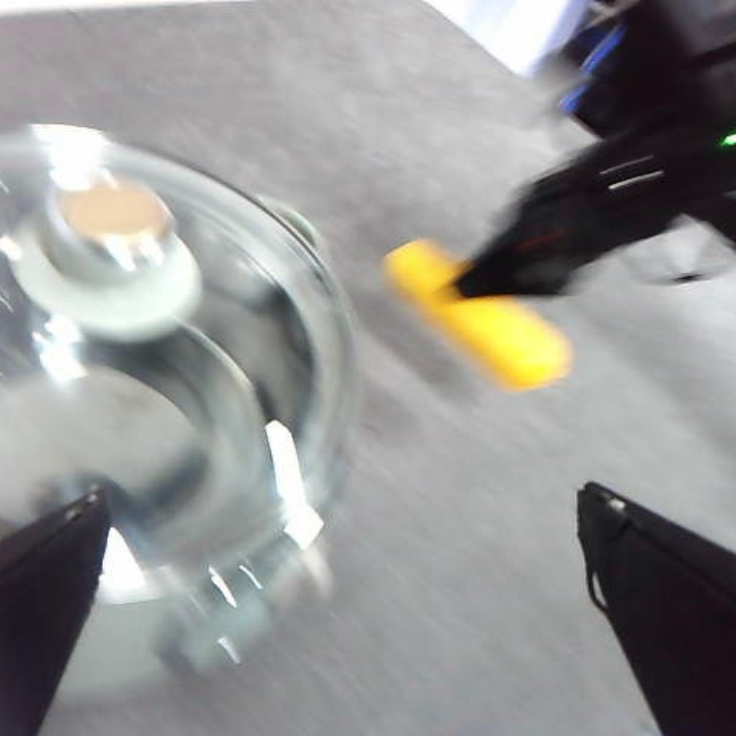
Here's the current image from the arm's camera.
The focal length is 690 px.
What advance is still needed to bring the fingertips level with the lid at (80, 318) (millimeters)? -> 138 mm
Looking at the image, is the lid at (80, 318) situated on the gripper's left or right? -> Left
